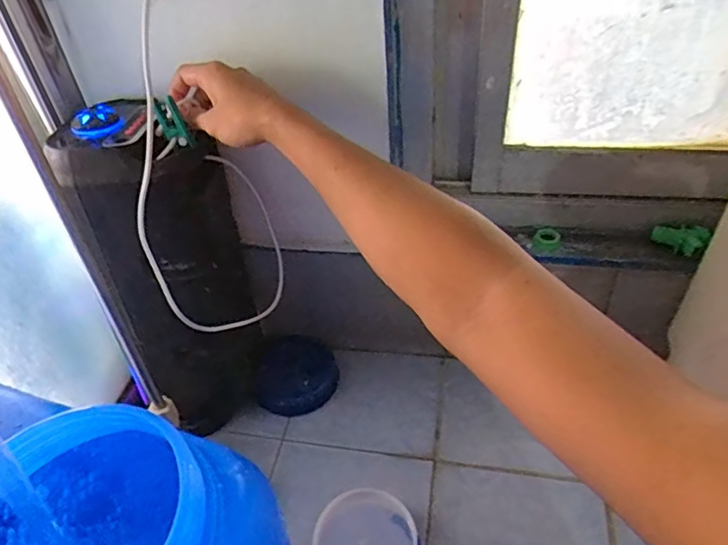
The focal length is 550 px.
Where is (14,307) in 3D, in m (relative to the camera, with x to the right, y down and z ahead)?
(-0.350, 0.035, 0.555)

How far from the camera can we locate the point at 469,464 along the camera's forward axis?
0.685 metres

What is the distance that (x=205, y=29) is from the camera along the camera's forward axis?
54.7 cm

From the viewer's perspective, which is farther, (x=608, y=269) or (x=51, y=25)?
(x=608, y=269)

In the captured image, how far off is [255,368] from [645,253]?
0.501 meters

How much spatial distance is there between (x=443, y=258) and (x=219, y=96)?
274 mm

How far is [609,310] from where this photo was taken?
714mm

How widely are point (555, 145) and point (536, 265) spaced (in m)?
0.330

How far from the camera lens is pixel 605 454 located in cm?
27.0

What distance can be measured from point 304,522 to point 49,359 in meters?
0.340

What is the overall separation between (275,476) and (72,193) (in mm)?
406

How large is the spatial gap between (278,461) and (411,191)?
448mm

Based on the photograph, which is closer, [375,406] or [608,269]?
[608,269]

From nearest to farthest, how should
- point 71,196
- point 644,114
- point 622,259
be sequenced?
point 71,196 → point 644,114 → point 622,259

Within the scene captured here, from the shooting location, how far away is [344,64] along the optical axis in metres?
0.543

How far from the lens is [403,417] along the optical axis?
740mm

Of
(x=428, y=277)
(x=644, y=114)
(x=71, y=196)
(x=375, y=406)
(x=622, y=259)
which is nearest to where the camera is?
(x=428, y=277)

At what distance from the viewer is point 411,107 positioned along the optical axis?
0.633 meters

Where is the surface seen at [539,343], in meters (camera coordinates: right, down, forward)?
(0.098, 0.040, 0.310)

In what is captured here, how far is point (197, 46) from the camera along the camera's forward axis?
1.828 feet

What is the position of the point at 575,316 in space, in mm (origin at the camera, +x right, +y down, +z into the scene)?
(123, 26, 323)

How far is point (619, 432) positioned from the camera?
0.267 meters

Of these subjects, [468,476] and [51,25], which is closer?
[51,25]
